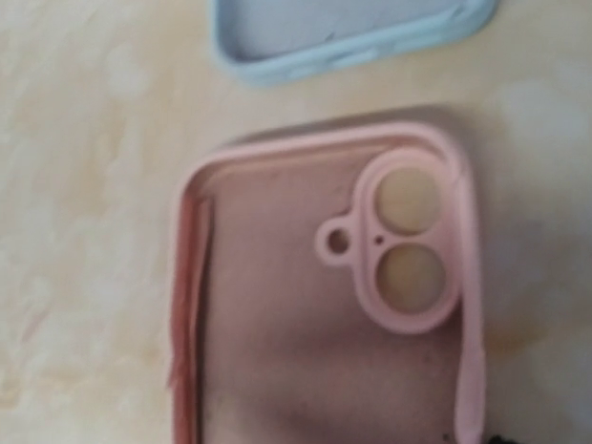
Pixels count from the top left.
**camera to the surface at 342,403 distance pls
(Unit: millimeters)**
110 millimeters

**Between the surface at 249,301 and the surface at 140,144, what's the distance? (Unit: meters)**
0.063 meters

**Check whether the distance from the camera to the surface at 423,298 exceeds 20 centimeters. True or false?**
false

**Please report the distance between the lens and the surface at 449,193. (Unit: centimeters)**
10.6 centimeters

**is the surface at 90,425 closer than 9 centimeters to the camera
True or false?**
false

